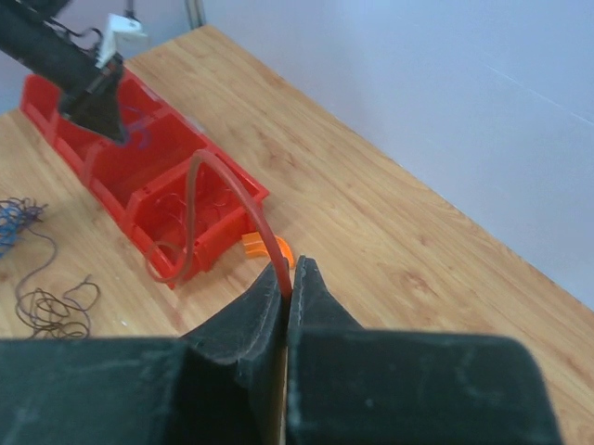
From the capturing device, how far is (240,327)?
81 millimetres

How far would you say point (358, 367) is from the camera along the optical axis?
3.2 centimetres

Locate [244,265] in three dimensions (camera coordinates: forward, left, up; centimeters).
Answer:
(58.3, 7.6, -6.3)

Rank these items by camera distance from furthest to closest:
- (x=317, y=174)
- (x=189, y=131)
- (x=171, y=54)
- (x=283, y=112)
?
(x=171, y=54) → (x=283, y=112) → (x=317, y=174) → (x=189, y=131)

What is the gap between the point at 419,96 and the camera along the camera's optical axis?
22.46 inches

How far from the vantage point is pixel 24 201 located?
64.5 centimetres

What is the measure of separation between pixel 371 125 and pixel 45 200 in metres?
0.553

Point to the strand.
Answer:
(230, 184)

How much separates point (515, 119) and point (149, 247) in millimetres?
500

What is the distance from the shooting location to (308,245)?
60.2cm

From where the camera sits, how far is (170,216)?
610mm

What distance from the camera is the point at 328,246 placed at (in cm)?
60.1

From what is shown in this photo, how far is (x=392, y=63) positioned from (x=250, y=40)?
37.9cm

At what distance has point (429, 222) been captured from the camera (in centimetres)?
62.5

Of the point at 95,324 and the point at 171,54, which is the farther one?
the point at 171,54

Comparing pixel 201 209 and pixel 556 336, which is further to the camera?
pixel 201 209

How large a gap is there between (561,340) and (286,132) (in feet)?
1.761

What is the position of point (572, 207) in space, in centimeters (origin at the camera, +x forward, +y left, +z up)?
(48.3, -34.1, 1.9)
